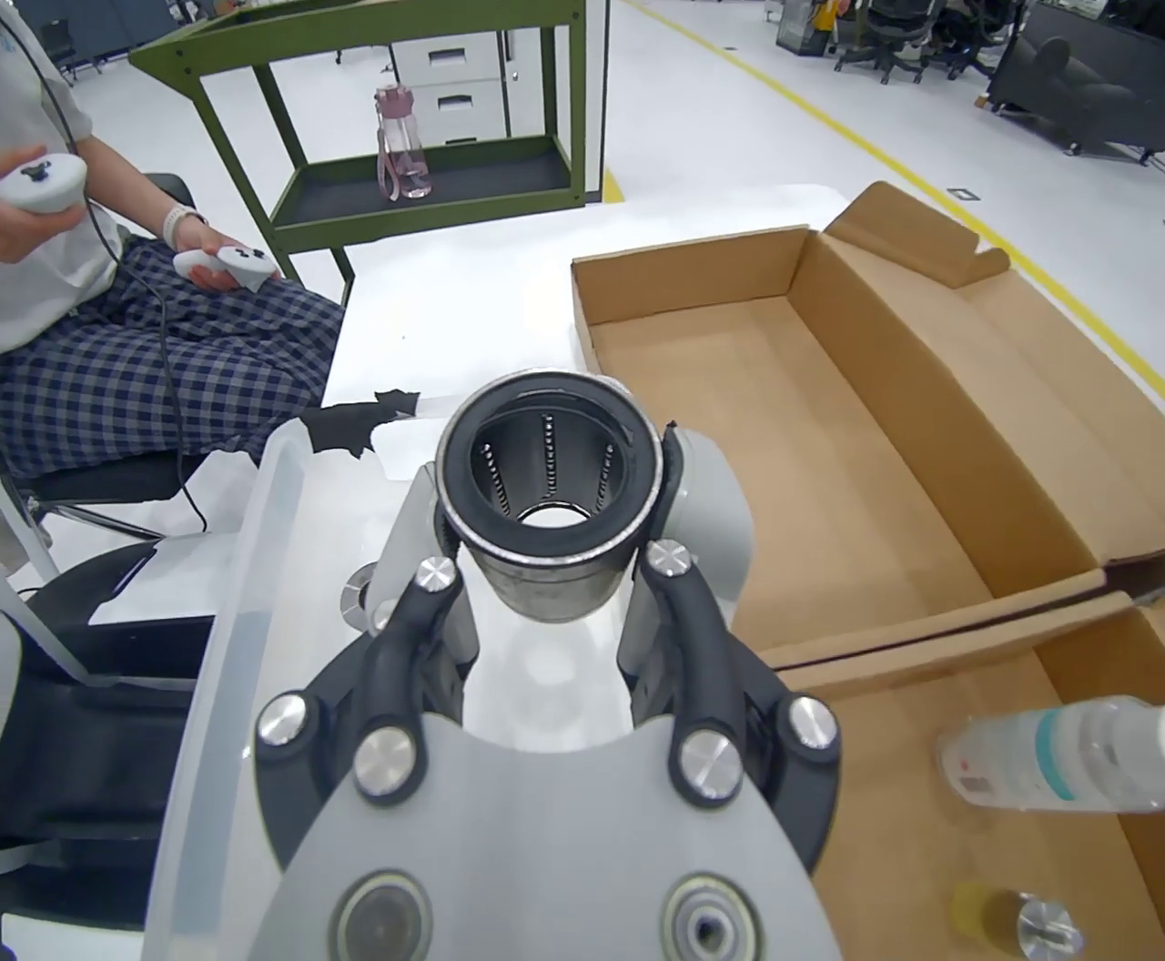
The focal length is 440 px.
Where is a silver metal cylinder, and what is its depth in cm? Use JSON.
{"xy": [548, 461], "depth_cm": 13.5}
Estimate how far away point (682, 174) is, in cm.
192.3
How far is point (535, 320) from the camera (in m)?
0.422
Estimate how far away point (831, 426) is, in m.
0.319
